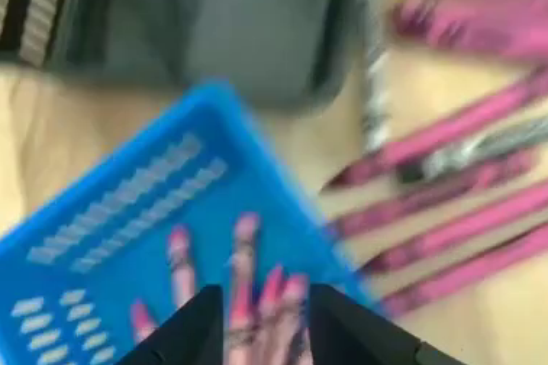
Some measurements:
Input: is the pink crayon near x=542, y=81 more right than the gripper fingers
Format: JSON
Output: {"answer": true}
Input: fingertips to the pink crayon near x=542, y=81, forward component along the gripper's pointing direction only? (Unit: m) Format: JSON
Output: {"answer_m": 0.079}
